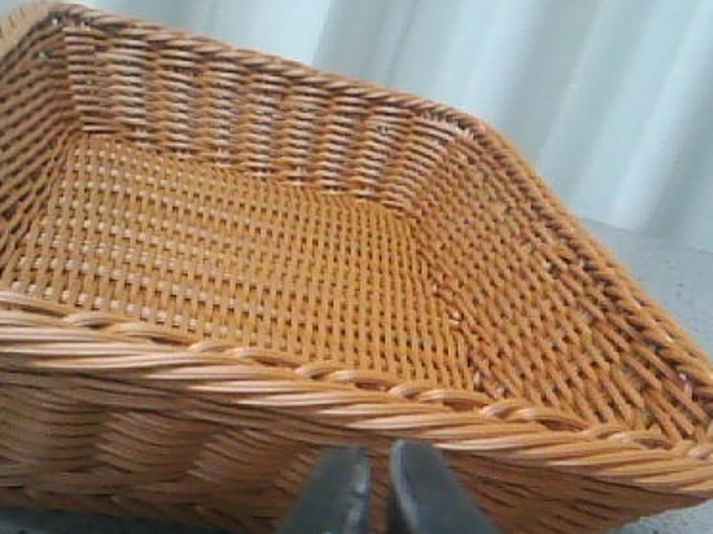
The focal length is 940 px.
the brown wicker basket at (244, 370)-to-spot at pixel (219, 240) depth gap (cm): 20
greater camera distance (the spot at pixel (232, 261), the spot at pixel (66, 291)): spot at pixel (232, 261)
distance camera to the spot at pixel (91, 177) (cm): 41
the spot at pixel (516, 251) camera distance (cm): 38
